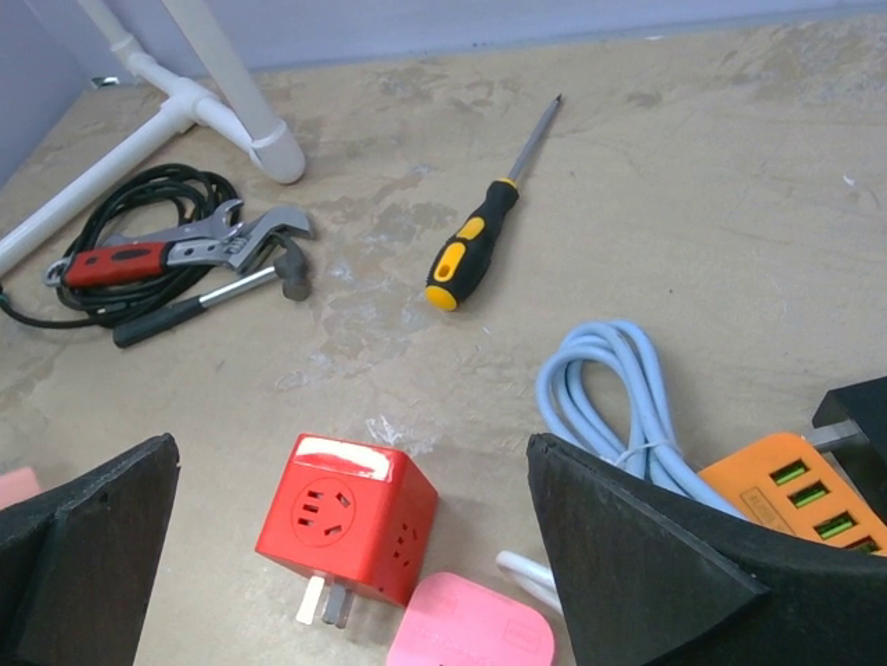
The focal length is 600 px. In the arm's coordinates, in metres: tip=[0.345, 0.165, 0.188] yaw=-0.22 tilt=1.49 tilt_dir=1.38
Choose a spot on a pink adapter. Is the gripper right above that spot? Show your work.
Pink adapter: pixel (471, 627)
Going straight down, the gripper lands at: (489, 605)
Offset right in the picture ~ -0.008 m
Offset up in the picture ~ -0.008 m
Picture right, in the arm's axes = (cos(yaw), sin(yaw)) = (cos(-0.22), sin(-0.22)) = (0.976, -0.218)
Picture up, in the arm's axes = (-sin(yaw), cos(yaw)) = (0.218, 0.976)
Move = offset right * picture right + offset up * picture up = -0.008 * (0.976, -0.218) + (-0.008) * (0.218, 0.976) = (-0.010, -0.006) m
Target = tip + move = (0.345, 0.165) + (-0.010, -0.006) = (0.335, 0.159) m
Length of the move = sqrt((-0.010)**2 + (-0.006)**2) = 0.012 m
Lined up (within 0.02 m)? 0.012 < 0.02, so yes
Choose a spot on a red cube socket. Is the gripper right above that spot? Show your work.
Red cube socket: pixel (344, 521)
Going straight down, the gripper lands at: (489, 605)
Offset right in the picture ~ -0.049 m
Offset up in the picture ~ 0.029 m
Picture right, in the arm's axes = (cos(yaw), sin(yaw)) = (cos(-0.22), sin(-0.22)) = (0.976, -0.218)
Picture up, in the arm's axes = (-sin(yaw), cos(yaw)) = (0.218, 0.976)
Move = offset right * picture right + offset up * picture up = -0.049 * (0.976, -0.218) + 0.029 * (0.218, 0.976) = (-0.042, 0.039) m
Target = tip + move = (0.345, 0.165) + (-0.042, 0.039) = (0.303, 0.204) m
Length of the move = sqrt((-0.042)**2 + 0.039**2) = 0.057 m
Lined up (within 0.02 m)? 0.057 >= 0.02, so no
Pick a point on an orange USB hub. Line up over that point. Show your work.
Orange USB hub: pixel (801, 486)
Going straight down, the gripper lands at: (489, 605)
Offset right in the picture ~ 0.125 m
Offset up in the picture ~ 0.022 m
Picture right, in the arm's axes = (cos(yaw), sin(yaw)) = (cos(-0.22), sin(-0.22)) = (0.976, -0.218)
Picture up, in the arm's axes = (-sin(yaw), cos(yaw)) = (0.218, 0.976)
Move = offset right * picture right + offset up * picture up = 0.125 * (0.976, -0.218) + 0.022 * (0.218, 0.976) = (0.127, -0.006) m
Target = tip + move = (0.345, 0.165) + (0.127, -0.006) = (0.472, 0.159) m
Length of the move = sqrt(0.127**2 + (-0.006)**2) = 0.127 m
Lined up before moving (within 0.02 m)? 0.127 >= 0.02, so no
